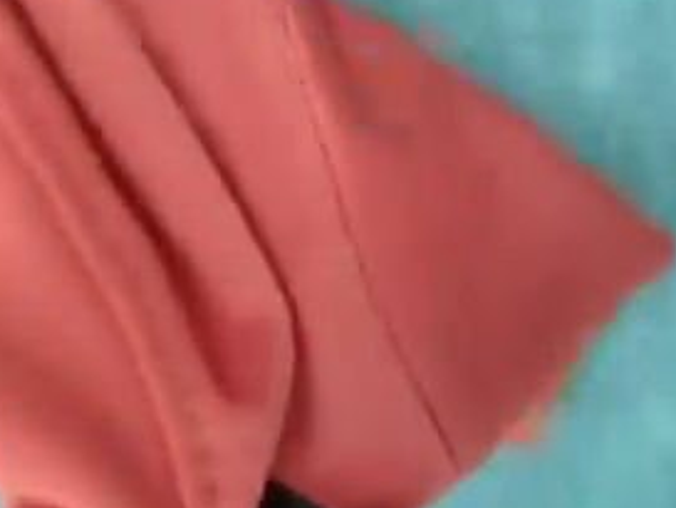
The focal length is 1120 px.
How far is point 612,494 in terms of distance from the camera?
0.665 feet

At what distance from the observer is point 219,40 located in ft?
0.463

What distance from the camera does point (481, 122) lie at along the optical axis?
156 mm

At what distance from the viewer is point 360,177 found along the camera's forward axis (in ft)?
0.485

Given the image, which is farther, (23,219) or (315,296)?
(315,296)

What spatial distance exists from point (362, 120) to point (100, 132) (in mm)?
35

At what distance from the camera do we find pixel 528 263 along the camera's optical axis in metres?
0.161

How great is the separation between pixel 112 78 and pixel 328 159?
0.097ft

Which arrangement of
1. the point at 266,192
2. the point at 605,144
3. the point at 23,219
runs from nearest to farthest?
the point at 23,219 → the point at 266,192 → the point at 605,144

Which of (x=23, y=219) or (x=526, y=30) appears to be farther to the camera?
(x=526, y=30)

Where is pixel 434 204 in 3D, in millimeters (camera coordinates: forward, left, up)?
(154, -13, 7)

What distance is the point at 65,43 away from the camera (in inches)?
5.24

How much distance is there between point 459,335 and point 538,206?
2.1cm

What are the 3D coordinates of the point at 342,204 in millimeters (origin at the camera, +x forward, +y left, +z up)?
(148, -1, 6)

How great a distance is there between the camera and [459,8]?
15.9 cm

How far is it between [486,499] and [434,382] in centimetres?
5.6

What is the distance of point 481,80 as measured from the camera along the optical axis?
161 mm

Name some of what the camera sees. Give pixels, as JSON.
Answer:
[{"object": "red shirt", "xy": [139, 211]}]
